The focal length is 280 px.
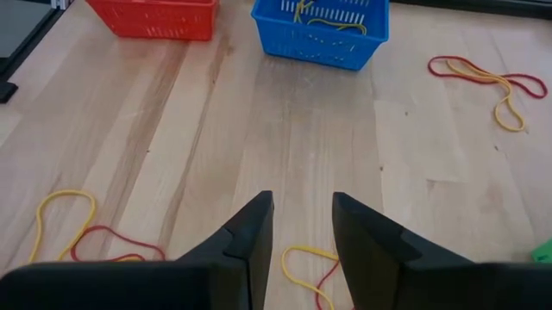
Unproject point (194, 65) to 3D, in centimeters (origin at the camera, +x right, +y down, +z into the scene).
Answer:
(-10.2, -11.2, 34.2)

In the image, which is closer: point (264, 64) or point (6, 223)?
point (6, 223)

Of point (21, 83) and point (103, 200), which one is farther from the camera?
point (21, 83)

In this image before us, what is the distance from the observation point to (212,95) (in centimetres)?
32.0

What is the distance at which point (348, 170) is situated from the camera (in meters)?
0.28

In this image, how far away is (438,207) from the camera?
26.5cm

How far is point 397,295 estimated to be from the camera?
0.06 meters

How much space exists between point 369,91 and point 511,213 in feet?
0.62

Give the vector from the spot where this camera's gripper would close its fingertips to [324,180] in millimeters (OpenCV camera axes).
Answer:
(35, 5, 164)

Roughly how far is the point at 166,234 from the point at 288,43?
0.24 m

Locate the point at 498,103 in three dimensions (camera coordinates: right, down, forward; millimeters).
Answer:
(268, -64, 337)

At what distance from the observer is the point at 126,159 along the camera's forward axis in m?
0.27

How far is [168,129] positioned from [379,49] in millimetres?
290

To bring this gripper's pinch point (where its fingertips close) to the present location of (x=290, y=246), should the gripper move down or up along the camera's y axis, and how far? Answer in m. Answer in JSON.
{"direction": "down", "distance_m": 0.059}

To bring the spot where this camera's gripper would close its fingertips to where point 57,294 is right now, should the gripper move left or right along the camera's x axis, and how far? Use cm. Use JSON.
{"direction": "left", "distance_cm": 3.9}

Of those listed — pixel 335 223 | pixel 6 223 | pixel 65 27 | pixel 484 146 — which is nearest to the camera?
pixel 335 223

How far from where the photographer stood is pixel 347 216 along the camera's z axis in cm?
8.8

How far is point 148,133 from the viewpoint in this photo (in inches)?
11.37

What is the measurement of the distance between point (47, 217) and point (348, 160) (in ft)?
0.92

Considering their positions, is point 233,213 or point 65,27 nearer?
point 233,213

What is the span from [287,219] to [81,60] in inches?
12.26

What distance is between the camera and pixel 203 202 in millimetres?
255

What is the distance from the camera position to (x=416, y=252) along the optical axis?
6.3 cm

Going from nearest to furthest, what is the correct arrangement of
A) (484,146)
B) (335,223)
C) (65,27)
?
(335,223) → (484,146) → (65,27)

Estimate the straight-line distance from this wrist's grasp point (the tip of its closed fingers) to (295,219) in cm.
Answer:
14.8

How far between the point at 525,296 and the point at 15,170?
35.6 centimetres

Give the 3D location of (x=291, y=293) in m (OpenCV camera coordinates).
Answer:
(0.011, 0.109, 0.222)
